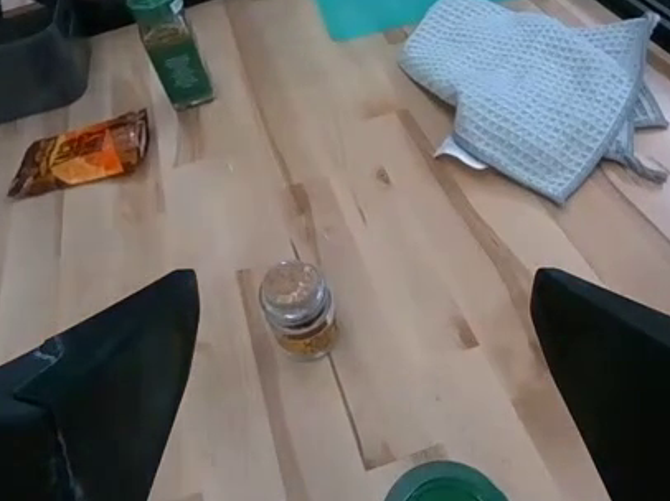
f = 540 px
Judging by eye, the green cap seen at (441, 482) is 7.0 inches from the camera.
Judging by eye, the tiny grey-lidded jar seen at (294, 290) is 11.6 inches from the camera.
Judging by eye, the green-capped jar seen at (155, 2) is 17.5 inches from the camera.
Judging by eye, the cloth is 16.9 inches from the camera.
